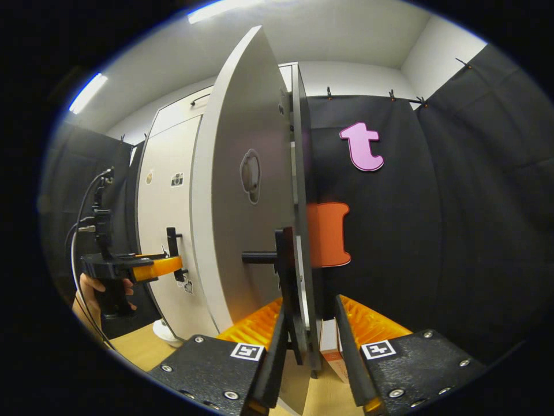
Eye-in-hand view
### Is the point at (214, 267) at less than 6.3 cm from the camera? Answer yes or no.
no

### How far off is the point at (228, 325) from whoever took this picture (centimeters)?
9.2 cm

### Less than 10 cm between the lens and the point at (255, 275)? Answer yes or no.
no

